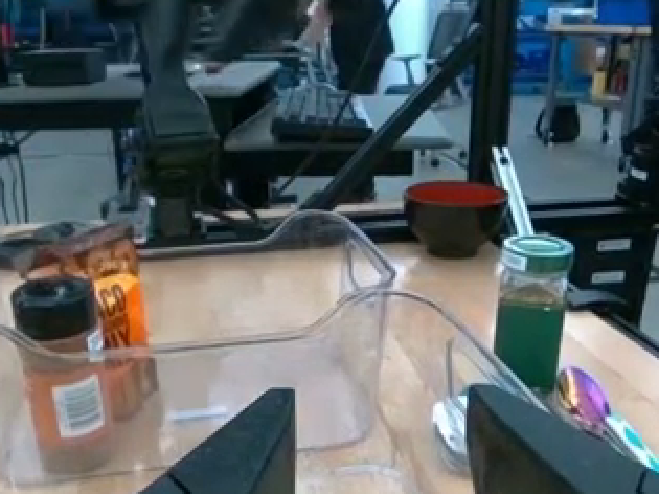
Operator: i wonder if the spice jar at pixel (53, 304) is wider than 9cm
Robot: no
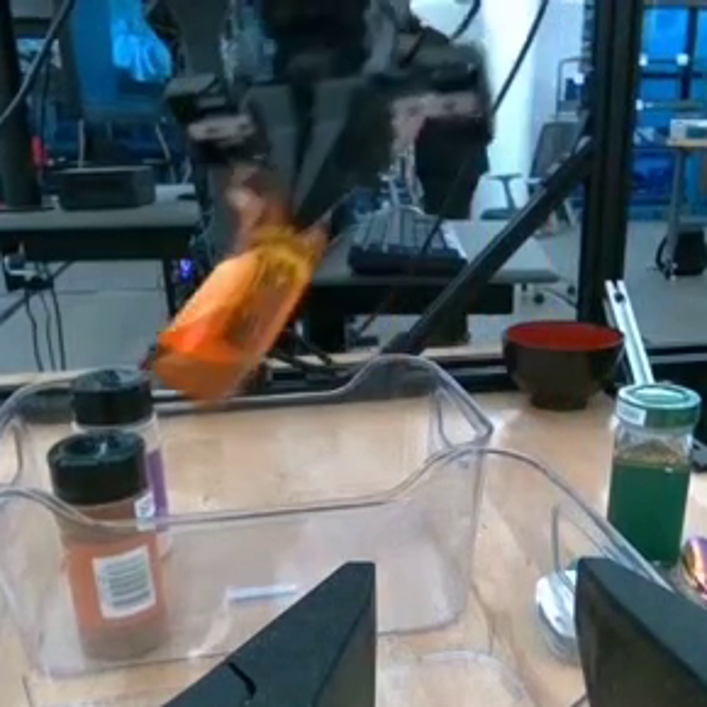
Operator: i wonder if the small spice jar at pixel (93, 459) is wider than 9cm
Robot: no
